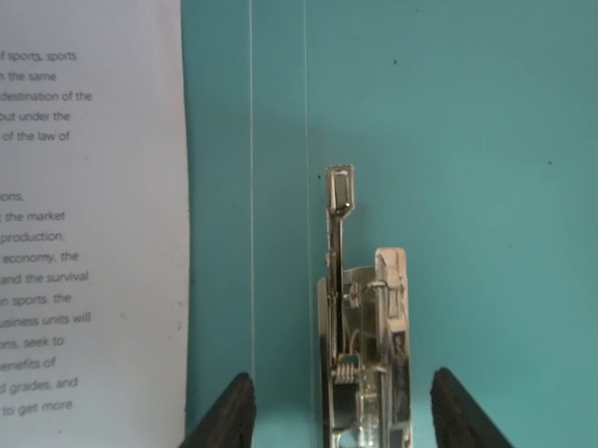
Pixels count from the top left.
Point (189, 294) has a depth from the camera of 0.115 m.
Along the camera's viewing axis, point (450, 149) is 0.115 m out.
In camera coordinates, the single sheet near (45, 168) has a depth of 0.118 m.
